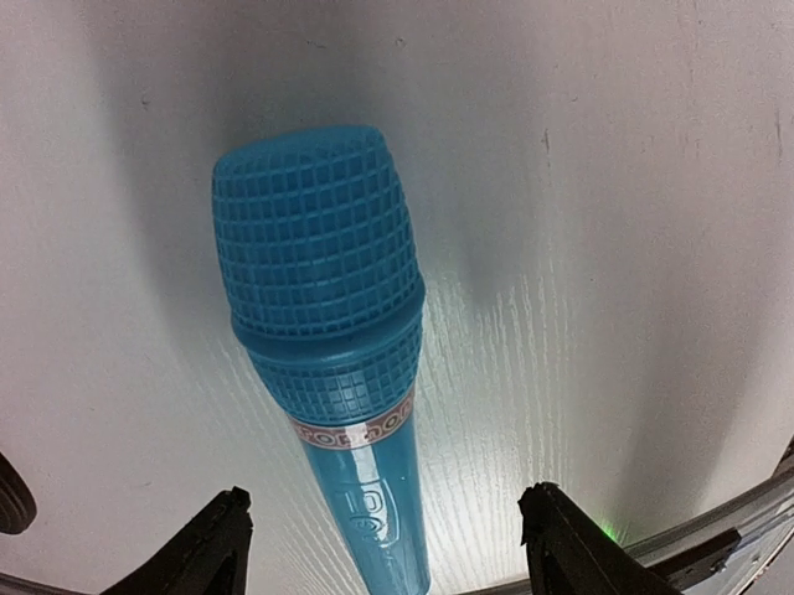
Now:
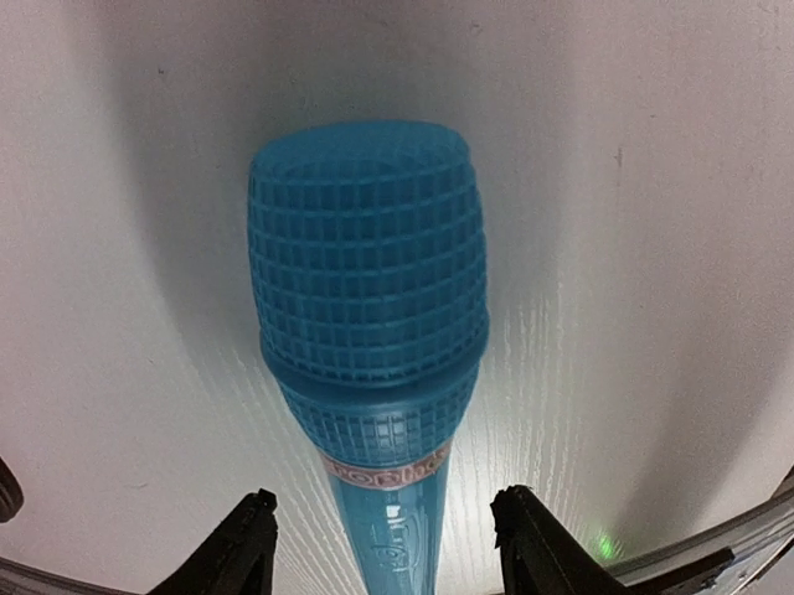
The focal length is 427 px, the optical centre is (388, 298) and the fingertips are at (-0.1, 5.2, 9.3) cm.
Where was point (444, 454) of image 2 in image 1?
[399, 416]
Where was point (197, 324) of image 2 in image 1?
[185, 318]
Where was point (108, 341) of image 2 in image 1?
[108, 341]
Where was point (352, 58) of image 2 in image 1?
[299, 79]
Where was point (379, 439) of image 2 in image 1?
[329, 392]
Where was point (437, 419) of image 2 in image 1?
[380, 374]
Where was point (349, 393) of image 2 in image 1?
[296, 347]
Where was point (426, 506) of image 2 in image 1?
[396, 471]
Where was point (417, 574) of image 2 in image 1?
[401, 550]
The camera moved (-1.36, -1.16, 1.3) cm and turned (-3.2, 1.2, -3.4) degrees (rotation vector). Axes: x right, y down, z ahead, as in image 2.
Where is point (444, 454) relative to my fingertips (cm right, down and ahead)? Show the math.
Match in image 1: (399, 416)
Lens distortion: small
Without the rotation = (399, 416) rotated by (3.2, -1.2, 3.4) degrees = (384, 391)
Parallax in y = 391 − 454 = -63 px
Pixels from centre = 391 − 298 = 93 px
Depth = (focal length × move down − pixels from centre × move ahead) ÷ parallax = (427 × (-1.16) − 93 × 1.3) ÷ (-63) = (-495.32 − 120.9) ÷ (-63) = -616.22 ÷ (-63) = 9.8 cm
Right of the camera ≈ 1.4 cm
Down from the camera ≈ 3.8 cm
From the fingertips = (right, down, depth) − fingertips = (1.4, 3.8, 9.8) − (-0.1, 5.2, 9.3) = (1.5, -1.4, 0.5) cm
Between the fingers? maybe
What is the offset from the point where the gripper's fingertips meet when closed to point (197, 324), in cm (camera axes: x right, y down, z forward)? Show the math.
Match in image 1: (185, 318)
Lens distortion: noticeable, but triangulation still works here
Without the rotation = (185, 318) rotated by (3.2, -1.2, 3.4) degrees = (174, 282)
Parallax in y = 282 − 324 = -42 px
Pixels from centre = 282 − 298 = -16 px
Depth = (focal length × move down − pixels from centre × move ahead) ÷ parallax = (427 × (-1.16) − (-16) × 1.3) ÷ (-42) = (-495.32 − (-20.8)) ÷ (-42) = -474.52 ÷ (-42) = 11.3 cm
Right of the camera ≈ -5.4 cm
Down from the camera ≈ 0.7 cm
From the fingertips = (right, down, depth) − fingertips = (-5.4, 0.7, 11.3) − (-0.1, 5.2, 9.3) = (-5.3, -4.5, 2.0) cm
Between the fingers? no
